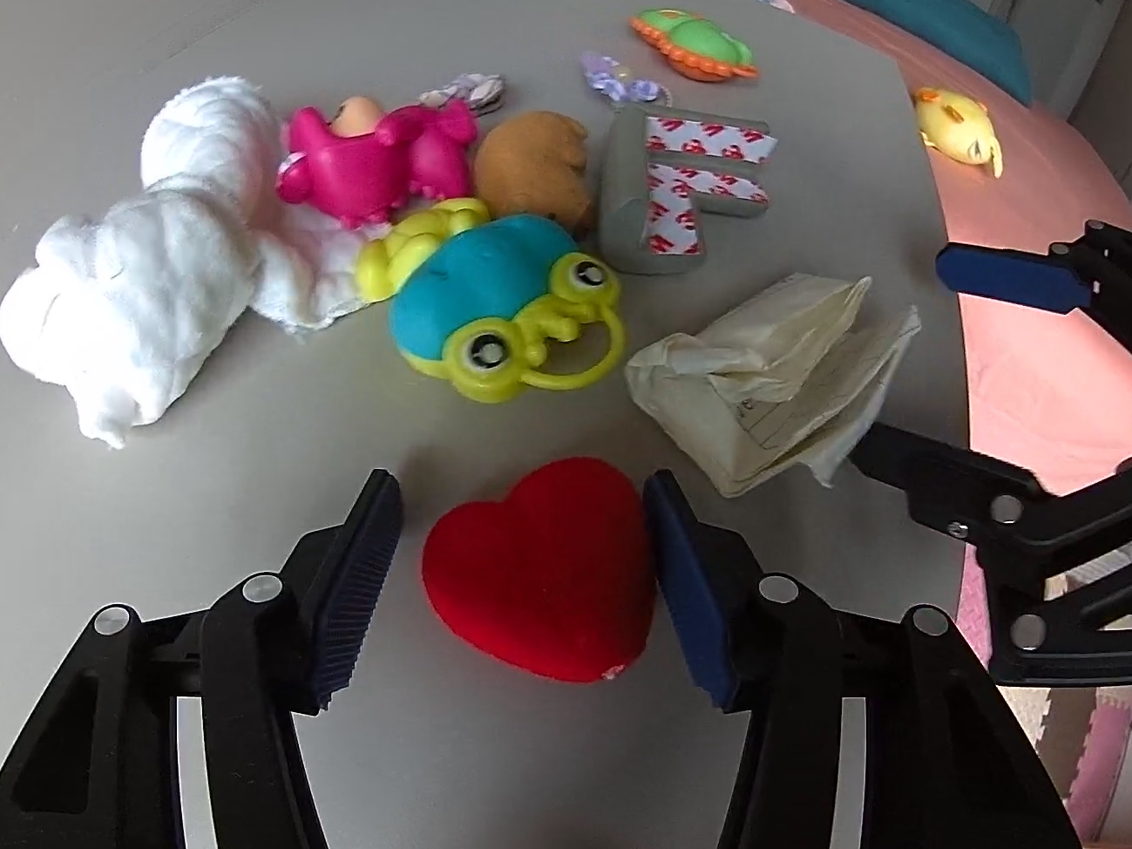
Input: What's the grasp width for the frog toy at x=485, y=294 (m)? No need to be exact. Answer in a sentence.
Output: Side to side, the width of the frog toy at x=485, y=294 is about 0.06 meters.
Input: I need to know which of the pink figure toy at x=359, y=168 and the yellow plush at x=955, y=125 is farther from the camera. Answer in a sentence.
Output: Of the pair the pink figure toy at x=359, y=168 and the yellow plush at x=955, y=125, the one farther out is the yellow plush.
Input: How far apart are the yellow plush at x=955, y=125 and the brown plush at x=529, y=164 in real space, point to point (m)? No need to be exact. Answer in a sentence.
Output: The distance of the yellow plush at x=955, y=125 from the brown plush at x=529, y=164 is about 1.04 meters.
Input: If you measured from the camera, would the red velvet heart at x=544, y=577 or the brown plush at x=529, y=164 be closer? Answer in a sentence.
Output: Comparing the red velvet heart at x=544, y=577 and the brown plush at x=529, y=164, the smaller distance from the camera belongs to the red velvet heart.
